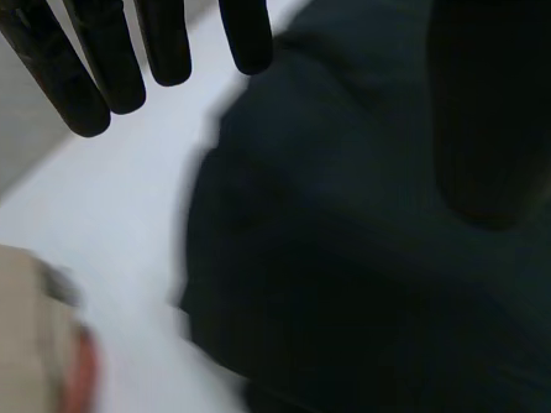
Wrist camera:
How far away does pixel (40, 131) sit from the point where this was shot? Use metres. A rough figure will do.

Pixel (40, 131) sits about 0.66 m away.

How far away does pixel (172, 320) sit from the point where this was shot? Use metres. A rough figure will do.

Pixel (172, 320) sits about 0.39 m away.

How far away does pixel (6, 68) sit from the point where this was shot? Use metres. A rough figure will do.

Pixel (6, 68) sits about 0.60 m away.

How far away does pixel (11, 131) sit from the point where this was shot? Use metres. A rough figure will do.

Pixel (11, 131) sits about 0.63 m away.

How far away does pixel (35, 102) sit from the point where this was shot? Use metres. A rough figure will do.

Pixel (35, 102) sits about 0.64 m away.

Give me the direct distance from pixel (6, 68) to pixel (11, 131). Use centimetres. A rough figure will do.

The distance is about 9 cm.

